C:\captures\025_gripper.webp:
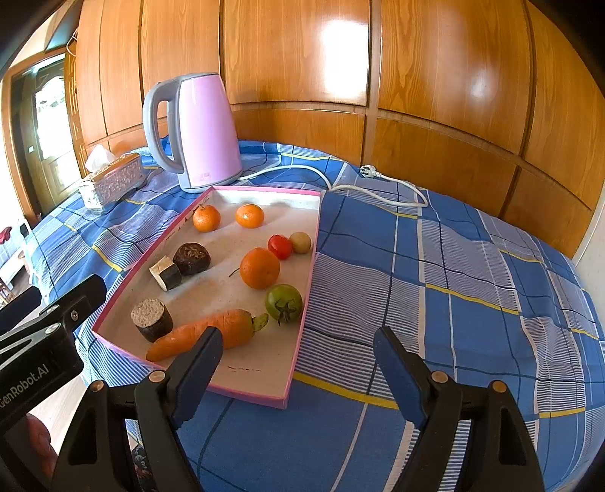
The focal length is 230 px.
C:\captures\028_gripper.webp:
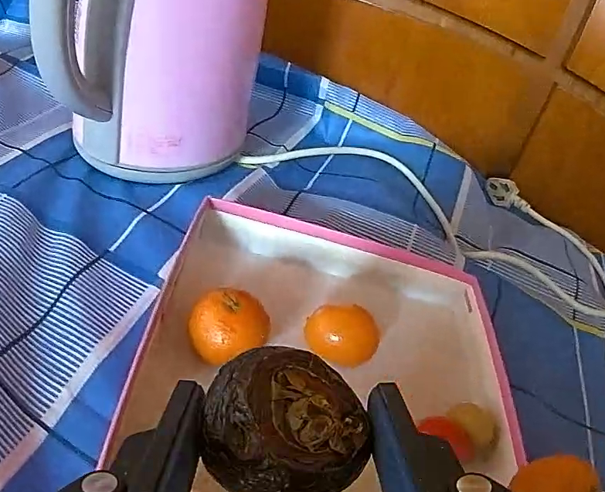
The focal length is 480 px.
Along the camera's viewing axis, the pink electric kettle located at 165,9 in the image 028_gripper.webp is twenty-six centimetres out.
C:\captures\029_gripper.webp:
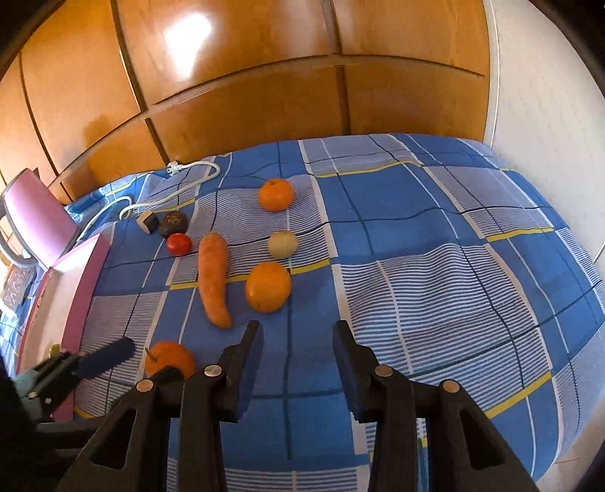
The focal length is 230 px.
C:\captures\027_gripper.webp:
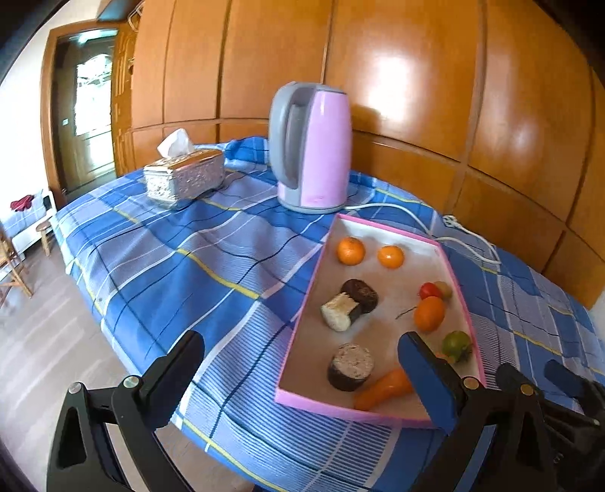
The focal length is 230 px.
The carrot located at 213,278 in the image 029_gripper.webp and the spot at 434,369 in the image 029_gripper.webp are eighteen centimetres apart.
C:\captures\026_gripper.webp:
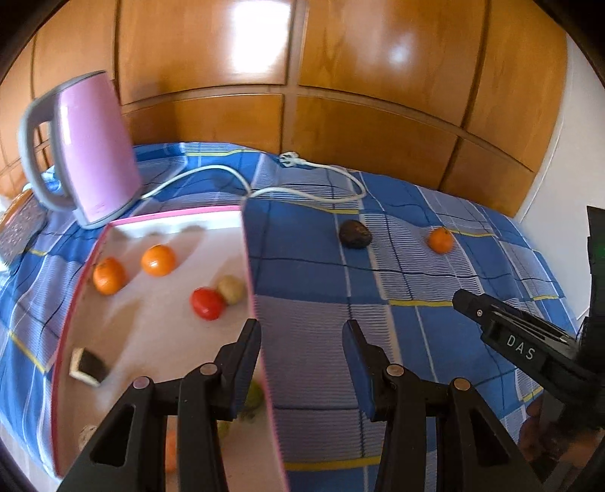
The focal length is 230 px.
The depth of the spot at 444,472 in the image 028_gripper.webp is eight centimetres.
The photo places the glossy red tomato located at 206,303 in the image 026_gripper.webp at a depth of eighteen centimetres.
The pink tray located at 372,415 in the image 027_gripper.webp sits thirteen centimetres from the camera.
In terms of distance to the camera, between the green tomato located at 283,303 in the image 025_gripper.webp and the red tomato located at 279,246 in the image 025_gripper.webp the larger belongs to the red tomato.
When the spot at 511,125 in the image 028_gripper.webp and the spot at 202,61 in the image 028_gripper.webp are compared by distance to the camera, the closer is the spot at 202,61 in the image 028_gripper.webp.
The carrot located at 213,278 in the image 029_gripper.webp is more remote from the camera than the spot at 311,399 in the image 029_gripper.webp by six centimetres.
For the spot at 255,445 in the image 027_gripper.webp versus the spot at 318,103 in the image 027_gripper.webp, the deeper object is the spot at 318,103 in the image 027_gripper.webp.
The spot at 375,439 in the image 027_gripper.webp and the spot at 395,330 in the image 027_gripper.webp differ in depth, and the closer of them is the spot at 375,439 in the image 027_gripper.webp.
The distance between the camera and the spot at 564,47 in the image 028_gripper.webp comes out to forty centimetres.
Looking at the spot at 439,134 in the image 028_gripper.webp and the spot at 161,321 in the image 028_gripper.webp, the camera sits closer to the spot at 161,321 in the image 028_gripper.webp.
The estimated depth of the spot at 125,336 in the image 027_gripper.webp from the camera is twenty centimetres.
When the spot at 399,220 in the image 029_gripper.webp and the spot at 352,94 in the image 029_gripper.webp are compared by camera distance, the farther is the spot at 352,94 in the image 029_gripper.webp.
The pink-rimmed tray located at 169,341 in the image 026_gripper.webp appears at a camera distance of seventeen centimetres.
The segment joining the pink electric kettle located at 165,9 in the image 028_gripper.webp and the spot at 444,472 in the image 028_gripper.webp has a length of twenty-eight centimetres.
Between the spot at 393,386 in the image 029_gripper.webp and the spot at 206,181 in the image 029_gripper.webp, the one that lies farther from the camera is the spot at 206,181 in the image 029_gripper.webp.
